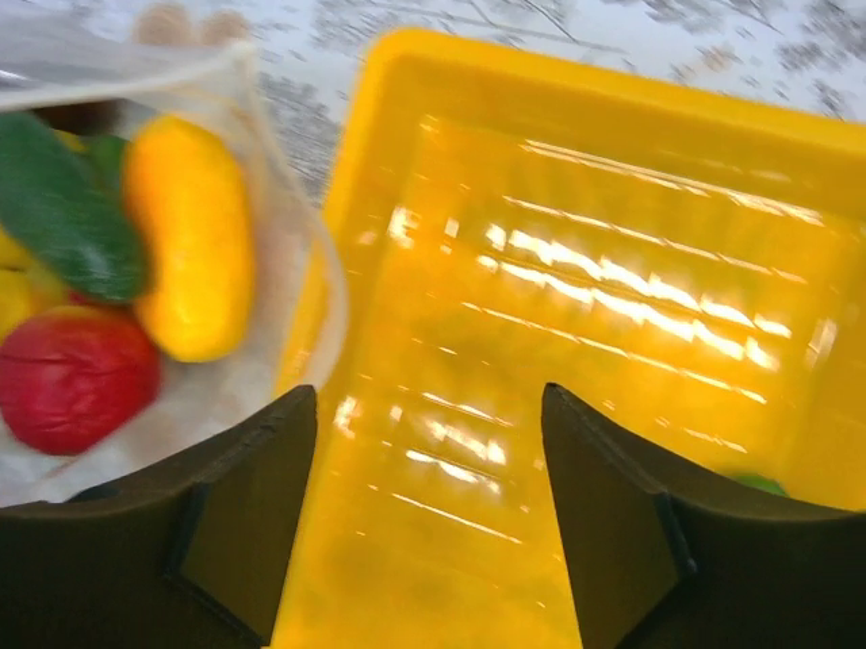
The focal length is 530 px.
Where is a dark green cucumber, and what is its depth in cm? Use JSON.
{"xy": [58, 212], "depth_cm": 20.3}
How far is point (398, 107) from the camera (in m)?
0.24
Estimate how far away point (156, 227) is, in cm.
22.5
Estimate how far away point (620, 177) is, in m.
0.26
